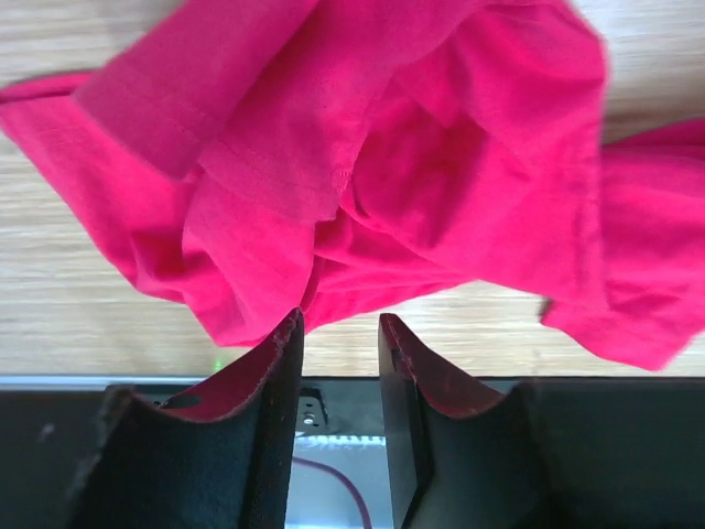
Query: Lateral shift needed to align the end effector with the pink cloth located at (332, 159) in cm?
Result: 0.4 cm to the left
Query: Depth reading at the pink cloth in cm?
Result: 15.2 cm
